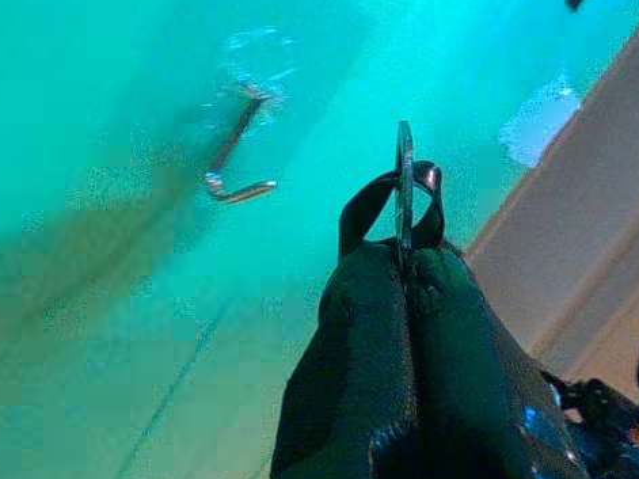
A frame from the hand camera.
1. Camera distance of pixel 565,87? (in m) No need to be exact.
About 0.28 m
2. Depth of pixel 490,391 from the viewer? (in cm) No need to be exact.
About 6 cm
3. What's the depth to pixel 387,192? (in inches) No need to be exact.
About 4 in
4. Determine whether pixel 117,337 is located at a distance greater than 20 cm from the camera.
No
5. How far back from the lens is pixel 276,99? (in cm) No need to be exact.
About 13 cm
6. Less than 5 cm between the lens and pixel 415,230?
No
